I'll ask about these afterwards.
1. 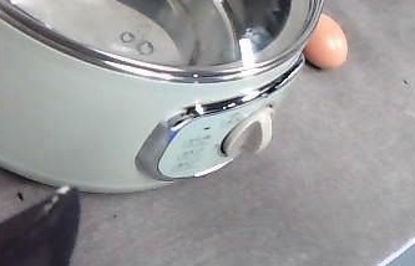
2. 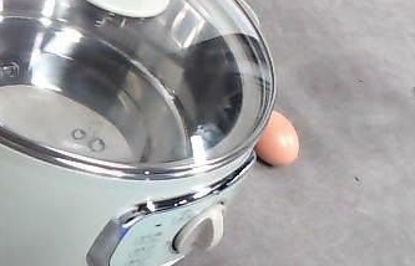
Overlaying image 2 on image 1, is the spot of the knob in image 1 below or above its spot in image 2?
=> above
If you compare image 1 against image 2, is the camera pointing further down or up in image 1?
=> down
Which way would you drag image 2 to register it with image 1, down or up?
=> up
